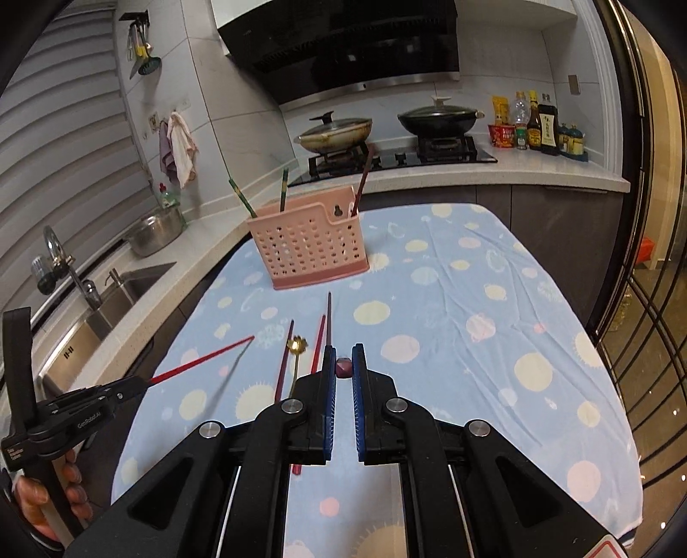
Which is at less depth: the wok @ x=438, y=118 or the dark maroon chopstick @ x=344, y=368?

The dark maroon chopstick

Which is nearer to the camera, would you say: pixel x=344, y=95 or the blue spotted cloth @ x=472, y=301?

The blue spotted cloth @ x=472, y=301

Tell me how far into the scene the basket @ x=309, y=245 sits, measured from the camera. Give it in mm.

442 millimetres

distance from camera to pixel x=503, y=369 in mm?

256 millimetres

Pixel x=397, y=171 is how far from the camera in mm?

777 millimetres

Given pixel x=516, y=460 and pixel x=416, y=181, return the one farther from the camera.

Pixel x=416, y=181

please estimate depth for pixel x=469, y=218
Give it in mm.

552 millimetres

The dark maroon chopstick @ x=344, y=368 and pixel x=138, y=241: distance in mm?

993 millimetres

